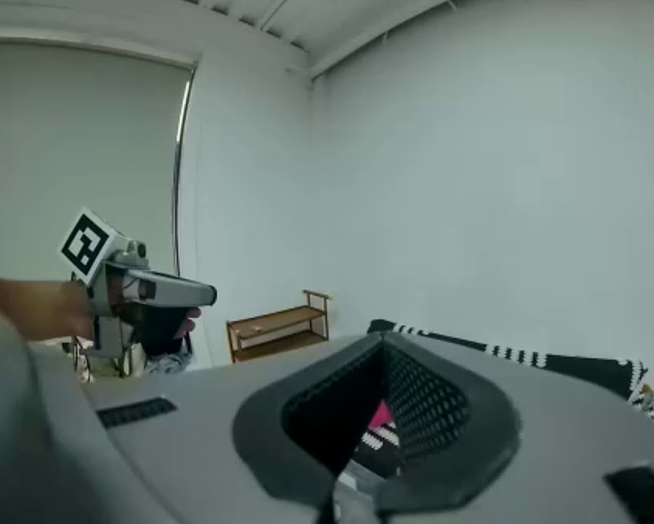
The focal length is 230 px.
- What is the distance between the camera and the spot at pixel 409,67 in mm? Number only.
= 1188
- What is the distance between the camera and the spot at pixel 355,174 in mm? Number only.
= 1705
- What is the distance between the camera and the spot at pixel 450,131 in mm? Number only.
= 1069
